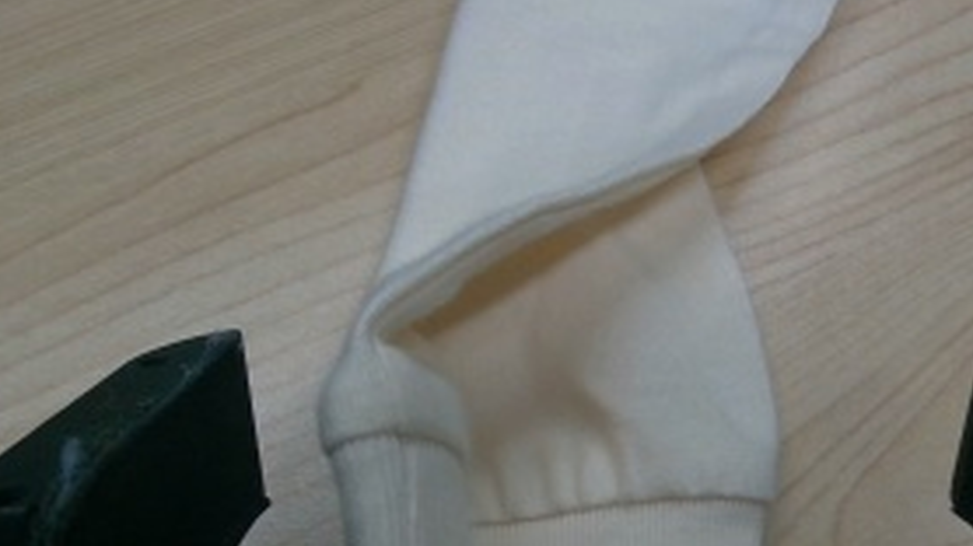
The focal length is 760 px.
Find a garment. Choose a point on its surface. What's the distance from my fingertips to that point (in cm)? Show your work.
Where the fingertips would meet: pixel (611, 400), depth ≈ 11.2 cm
Garment: pixel (551, 435), depth ≈ 12.6 cm
Forward = object depth - fingertip depth = 12.6 - 11.2 = 1.4 cm
Right of the fingertips ≈ -0.9 cm
Down from the fingertips ≈ 0.7 cm
Total distance = √(forward² + right² + down²) = √(1.4² + (-0.9)² + 0.7²) = 1.8 cm
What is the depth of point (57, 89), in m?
0.167
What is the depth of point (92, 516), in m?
0.061
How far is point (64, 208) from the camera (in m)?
0.152
